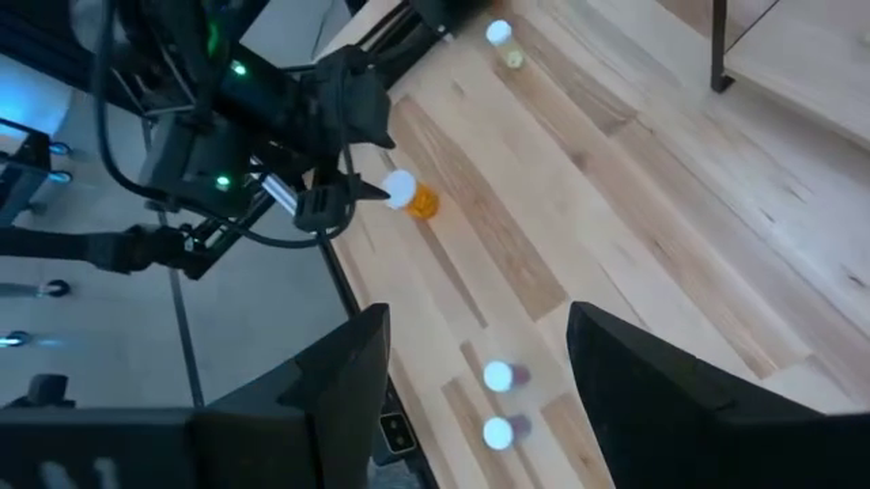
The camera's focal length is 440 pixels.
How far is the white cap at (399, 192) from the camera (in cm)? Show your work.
Physical size ~ 4.6 cm
Endpoints: (399, 170), (399, 208)
Size in the image = 208 - 170 = 38 px
Distance from the camera = focal length * physical size / size in the image = 440 * 4.6 / 38 = 53.3 cm
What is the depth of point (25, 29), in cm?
43.7
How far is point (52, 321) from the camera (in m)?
2.698
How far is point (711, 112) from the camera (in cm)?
42.3
